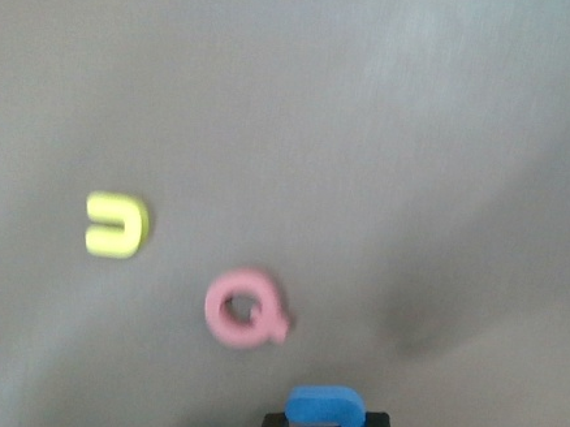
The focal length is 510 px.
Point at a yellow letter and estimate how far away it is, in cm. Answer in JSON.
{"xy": [117, 240], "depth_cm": 21.6}
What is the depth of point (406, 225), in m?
0.220
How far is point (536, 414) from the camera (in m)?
0.232
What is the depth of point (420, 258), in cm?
22.2
